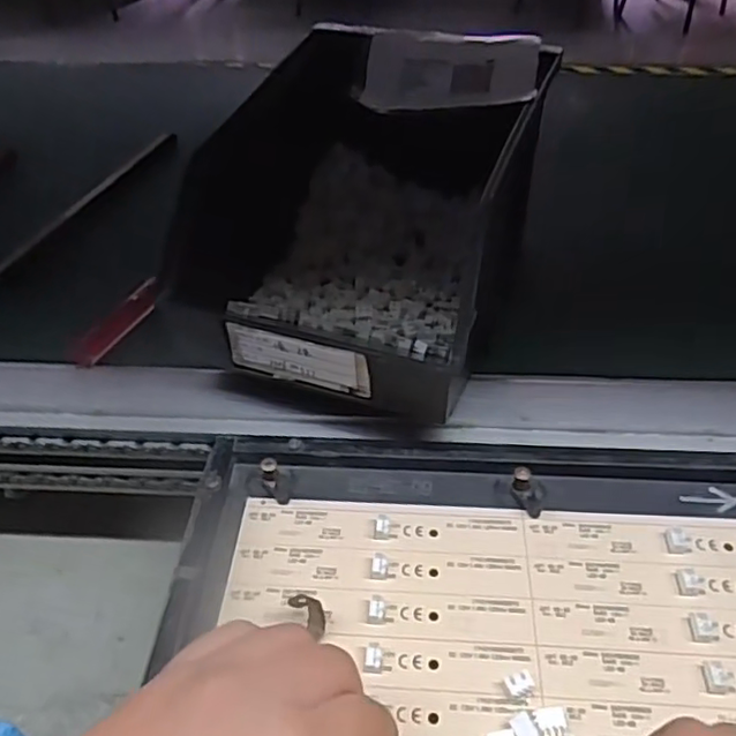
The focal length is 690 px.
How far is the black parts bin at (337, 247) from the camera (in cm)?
39.4
